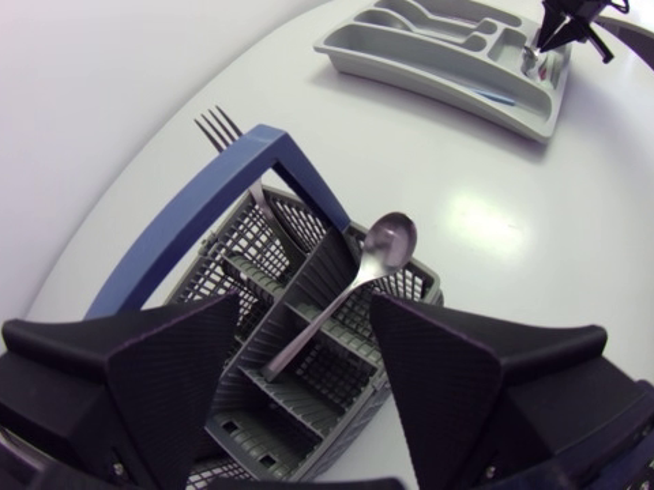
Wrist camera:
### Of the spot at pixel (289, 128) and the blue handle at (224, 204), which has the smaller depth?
The blue handle at (224, 204).

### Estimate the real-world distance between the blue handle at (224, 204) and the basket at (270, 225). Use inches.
5.0 in.

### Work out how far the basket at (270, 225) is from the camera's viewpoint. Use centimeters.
23.0 cm.

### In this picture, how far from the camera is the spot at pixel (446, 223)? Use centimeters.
29.5 cm.

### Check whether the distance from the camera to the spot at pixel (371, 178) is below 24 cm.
No.

